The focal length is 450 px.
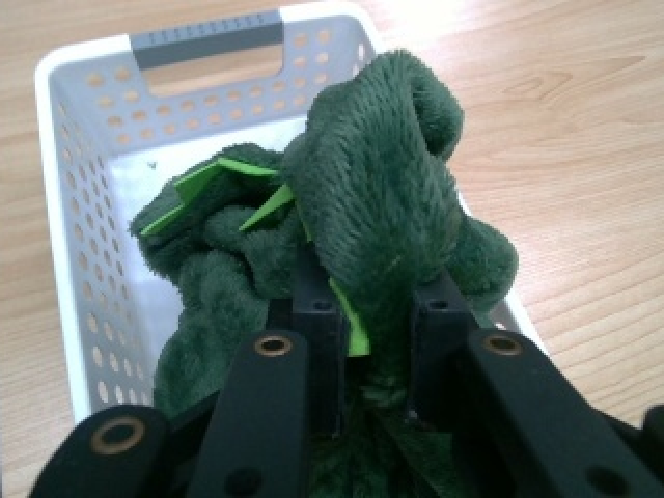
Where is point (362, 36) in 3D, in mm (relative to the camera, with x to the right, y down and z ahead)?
(16, -116, 246)

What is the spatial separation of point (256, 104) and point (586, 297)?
0.233 m

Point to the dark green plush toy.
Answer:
[374,208]

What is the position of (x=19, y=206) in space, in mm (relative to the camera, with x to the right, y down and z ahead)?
(-186, -25, 260)

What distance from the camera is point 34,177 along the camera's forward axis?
0.268 m

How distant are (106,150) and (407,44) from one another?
0.230 metres

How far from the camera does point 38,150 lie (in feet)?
0.907

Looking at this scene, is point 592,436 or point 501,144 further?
point 501,144

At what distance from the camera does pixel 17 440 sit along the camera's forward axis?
0.211 meters

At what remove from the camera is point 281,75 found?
0.266 m

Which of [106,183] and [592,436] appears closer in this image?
[592,436]

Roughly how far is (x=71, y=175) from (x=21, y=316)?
0.089m

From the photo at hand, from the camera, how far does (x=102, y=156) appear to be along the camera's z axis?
0.264 meters

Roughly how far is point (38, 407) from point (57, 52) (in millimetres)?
176

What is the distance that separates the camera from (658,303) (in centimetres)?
27.8

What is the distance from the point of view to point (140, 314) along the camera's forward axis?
239 millimetres

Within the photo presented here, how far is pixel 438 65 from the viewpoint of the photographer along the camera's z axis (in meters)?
0.339

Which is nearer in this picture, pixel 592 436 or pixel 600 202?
pixel 592 436
